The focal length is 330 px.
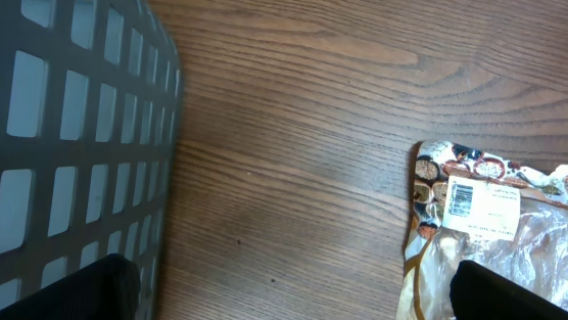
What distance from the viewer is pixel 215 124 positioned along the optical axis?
0.298m

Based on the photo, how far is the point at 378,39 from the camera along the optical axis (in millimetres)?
286

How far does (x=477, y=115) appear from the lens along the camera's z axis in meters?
0.279

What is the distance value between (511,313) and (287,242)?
0.230m

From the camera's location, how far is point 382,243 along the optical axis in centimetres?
28.5

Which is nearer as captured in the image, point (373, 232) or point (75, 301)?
point (75, 301)

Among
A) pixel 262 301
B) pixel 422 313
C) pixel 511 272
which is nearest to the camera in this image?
pixel 511 272

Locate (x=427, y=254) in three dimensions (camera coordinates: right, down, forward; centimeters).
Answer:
(11.5, 7.5, 26.3)

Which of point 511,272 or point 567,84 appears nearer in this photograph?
point 511,272

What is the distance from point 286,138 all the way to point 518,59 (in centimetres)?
21.0

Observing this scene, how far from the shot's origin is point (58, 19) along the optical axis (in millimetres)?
119

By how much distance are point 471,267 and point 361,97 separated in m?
0.218

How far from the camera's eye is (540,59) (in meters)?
0.275

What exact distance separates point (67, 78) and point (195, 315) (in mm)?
241

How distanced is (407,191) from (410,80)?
0.316 ft

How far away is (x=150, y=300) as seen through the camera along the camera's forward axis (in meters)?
0.277

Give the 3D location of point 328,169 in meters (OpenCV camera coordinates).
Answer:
(0.039, 0.008, 0.289)

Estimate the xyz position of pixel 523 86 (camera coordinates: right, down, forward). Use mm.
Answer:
(205, -63, 276)

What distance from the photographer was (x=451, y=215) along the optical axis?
0.823ft

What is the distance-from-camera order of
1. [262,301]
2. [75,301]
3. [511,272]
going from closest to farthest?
[75,301], [511,272], [262,301]

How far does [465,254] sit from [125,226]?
0.241 m

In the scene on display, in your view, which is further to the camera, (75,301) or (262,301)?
(262,301)

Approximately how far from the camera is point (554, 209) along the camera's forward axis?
235 millimetres
